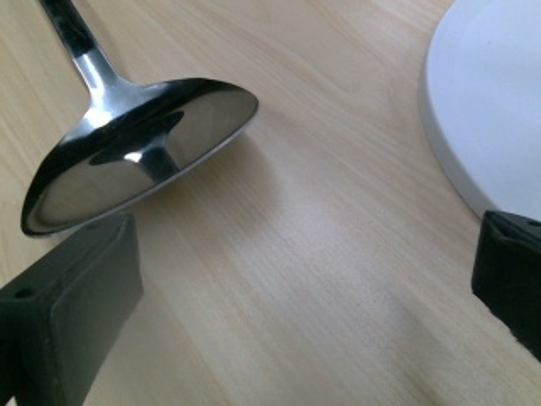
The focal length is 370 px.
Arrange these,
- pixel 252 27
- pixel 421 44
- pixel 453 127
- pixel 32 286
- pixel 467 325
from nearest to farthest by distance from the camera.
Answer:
1. pixel 32 286
2. pixel 467 325
3. pixel 453 127
4. pixel 421 44
5. pixel 252 27

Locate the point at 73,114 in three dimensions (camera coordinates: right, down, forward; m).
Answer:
(-0.104, -0.047, 0.194)

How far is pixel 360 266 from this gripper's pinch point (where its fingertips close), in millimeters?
42

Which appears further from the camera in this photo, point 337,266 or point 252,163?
point 252,163

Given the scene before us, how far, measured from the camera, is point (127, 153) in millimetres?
144

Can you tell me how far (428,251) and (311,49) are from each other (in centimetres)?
12.4

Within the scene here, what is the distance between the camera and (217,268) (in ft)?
0.483

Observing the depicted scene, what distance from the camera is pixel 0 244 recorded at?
0.161 m

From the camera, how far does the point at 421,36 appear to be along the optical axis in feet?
0.642

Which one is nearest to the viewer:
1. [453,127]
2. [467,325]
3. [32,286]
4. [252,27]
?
[32,286]

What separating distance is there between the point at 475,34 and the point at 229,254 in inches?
6.27

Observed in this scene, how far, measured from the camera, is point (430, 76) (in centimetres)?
16.9

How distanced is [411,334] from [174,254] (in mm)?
95

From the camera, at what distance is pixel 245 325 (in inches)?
5.33

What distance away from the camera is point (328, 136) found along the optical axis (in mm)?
171

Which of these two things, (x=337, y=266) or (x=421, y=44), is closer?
(x=337, y=266)

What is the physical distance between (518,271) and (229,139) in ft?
0.382

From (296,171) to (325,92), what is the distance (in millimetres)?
49

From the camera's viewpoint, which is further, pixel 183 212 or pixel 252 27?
pixel 252 27

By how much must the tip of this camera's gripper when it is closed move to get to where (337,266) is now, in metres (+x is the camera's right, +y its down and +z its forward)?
(0.016, 0.018, 0.030)

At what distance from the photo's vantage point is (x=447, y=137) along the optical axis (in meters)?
0.152

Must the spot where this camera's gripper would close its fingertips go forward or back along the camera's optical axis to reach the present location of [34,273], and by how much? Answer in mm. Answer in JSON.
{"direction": "back", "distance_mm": 48}

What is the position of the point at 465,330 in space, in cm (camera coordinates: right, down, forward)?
(6.8, 4.5, 12.7)

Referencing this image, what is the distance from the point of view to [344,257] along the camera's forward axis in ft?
0.471

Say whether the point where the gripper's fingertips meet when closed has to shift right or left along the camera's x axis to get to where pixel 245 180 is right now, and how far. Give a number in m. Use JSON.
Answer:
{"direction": "left", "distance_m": 0.021}

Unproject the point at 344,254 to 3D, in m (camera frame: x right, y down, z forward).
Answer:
(0.029, 0.020, 0.144)

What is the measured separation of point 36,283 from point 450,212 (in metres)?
0.142
